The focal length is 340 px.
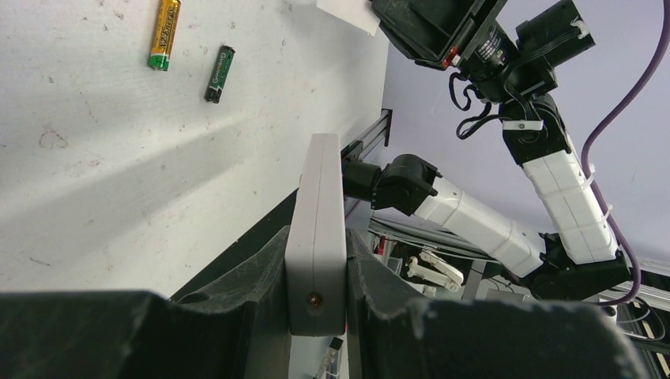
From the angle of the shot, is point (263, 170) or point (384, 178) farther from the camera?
point (384, 178)

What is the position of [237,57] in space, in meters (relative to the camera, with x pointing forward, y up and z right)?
(0.278, 0.112, -0.078)

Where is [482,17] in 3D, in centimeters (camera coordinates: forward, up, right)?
(31.7, 16.5, 14.0)

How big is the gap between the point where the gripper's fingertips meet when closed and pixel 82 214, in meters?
0.141

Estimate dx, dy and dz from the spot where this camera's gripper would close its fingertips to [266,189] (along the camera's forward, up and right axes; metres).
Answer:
(0.223, 0.021, -0.067)

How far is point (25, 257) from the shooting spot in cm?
16.9

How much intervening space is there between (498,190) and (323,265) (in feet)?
2.585

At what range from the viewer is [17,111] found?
0.151m

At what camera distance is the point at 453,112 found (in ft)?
2.485

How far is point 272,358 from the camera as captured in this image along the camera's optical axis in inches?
3.63

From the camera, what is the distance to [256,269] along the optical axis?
9.5cm

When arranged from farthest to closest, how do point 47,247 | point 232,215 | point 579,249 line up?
point 579,249 > point 232,215 > point 47,247

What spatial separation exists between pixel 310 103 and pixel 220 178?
0.173 m

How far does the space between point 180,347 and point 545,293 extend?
1.838 feet

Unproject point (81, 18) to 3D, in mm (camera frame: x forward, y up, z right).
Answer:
(166, 86, -123)

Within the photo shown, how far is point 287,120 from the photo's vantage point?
37.8 centimetres

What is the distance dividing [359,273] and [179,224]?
0.211 meters

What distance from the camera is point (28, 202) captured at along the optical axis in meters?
0.164

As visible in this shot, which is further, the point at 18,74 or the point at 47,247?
the point at 47,247

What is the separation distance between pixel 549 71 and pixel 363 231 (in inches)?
23.27

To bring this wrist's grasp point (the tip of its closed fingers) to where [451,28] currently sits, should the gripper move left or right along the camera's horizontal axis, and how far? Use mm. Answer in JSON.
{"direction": "right", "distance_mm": 116}

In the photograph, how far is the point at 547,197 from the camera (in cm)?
42.9

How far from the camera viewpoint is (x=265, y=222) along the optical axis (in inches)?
15.25

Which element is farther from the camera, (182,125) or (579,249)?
(579,249)

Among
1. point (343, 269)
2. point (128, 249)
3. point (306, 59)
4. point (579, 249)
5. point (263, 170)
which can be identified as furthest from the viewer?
point (579, 249)

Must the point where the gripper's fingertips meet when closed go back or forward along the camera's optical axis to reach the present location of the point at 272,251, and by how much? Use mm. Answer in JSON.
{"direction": "back", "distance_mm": 39}

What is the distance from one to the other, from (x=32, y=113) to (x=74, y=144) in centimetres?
2.4
